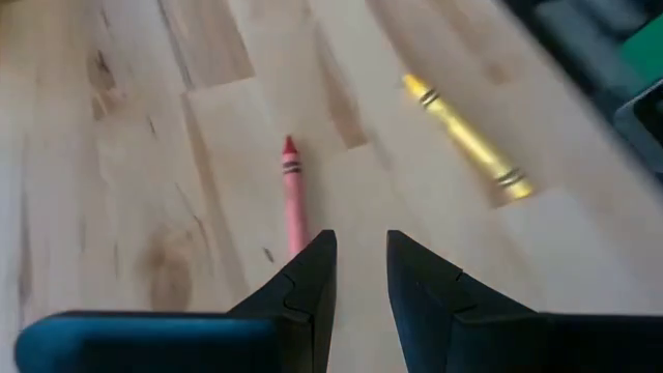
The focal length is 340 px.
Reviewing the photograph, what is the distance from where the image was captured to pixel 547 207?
171mm

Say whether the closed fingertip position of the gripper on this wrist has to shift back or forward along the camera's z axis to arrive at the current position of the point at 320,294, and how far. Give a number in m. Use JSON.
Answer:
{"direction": "back", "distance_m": 0.045}

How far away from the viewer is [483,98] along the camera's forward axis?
7.85 inches

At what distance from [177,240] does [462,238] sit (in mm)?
133

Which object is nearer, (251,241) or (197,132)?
(251,241)

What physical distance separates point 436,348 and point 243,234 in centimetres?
10.9

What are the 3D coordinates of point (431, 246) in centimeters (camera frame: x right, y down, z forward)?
(4.6, 2.7, 15.8)

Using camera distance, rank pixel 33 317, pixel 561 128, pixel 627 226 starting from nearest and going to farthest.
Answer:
pixel 33 317 < pixel 627 226 < pixel 561 128

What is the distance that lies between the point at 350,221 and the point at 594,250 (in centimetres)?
12.1

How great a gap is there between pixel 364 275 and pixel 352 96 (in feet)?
0.331

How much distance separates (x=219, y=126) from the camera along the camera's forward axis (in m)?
0.178

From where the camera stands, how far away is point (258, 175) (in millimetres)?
168

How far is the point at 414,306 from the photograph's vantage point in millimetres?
76

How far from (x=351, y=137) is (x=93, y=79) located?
148 mm

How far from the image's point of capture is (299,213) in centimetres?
15.8

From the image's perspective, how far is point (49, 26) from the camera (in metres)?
0.200

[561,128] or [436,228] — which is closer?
[436,228]

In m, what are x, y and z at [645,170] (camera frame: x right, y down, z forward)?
(0.174, -0.010, 0.184)

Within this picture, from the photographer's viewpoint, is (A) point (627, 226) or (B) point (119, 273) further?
(A) point (627, 226)

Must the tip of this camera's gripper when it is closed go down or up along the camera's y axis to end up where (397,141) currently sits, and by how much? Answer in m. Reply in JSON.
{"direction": "up", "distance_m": 0.045}

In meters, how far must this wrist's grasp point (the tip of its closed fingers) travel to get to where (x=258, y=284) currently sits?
0.060

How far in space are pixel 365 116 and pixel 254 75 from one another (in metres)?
0.069

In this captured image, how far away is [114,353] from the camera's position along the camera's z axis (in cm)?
3.4

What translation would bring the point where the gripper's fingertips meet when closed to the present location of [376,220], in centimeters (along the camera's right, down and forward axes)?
(1.1, -0.4, 5.2)

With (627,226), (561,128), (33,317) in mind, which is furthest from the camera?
(561,128)

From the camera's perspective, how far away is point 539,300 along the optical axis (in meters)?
0.151

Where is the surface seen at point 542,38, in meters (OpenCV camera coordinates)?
(0.142, -0.102, 0.226)
